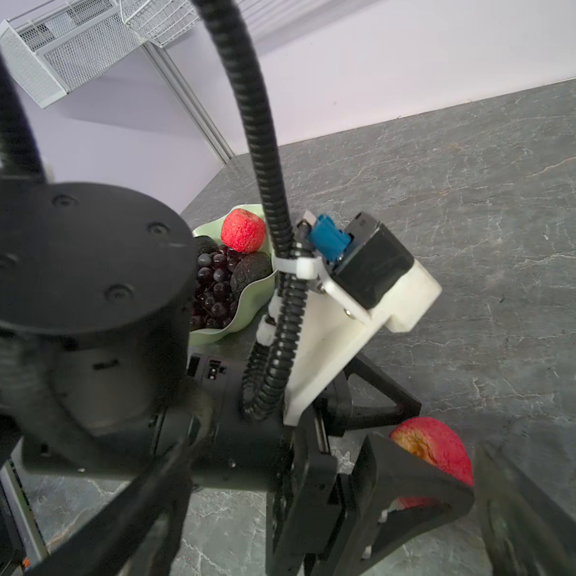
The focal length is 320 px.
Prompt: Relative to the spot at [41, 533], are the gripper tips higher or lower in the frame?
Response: Higher.

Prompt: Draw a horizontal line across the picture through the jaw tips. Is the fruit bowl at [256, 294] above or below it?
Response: Above.

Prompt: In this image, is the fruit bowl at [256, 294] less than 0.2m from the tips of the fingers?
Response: Nope.

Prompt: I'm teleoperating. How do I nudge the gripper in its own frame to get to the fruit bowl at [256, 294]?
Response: 0.078m to the left, 0.091m down, 0.254m forward.

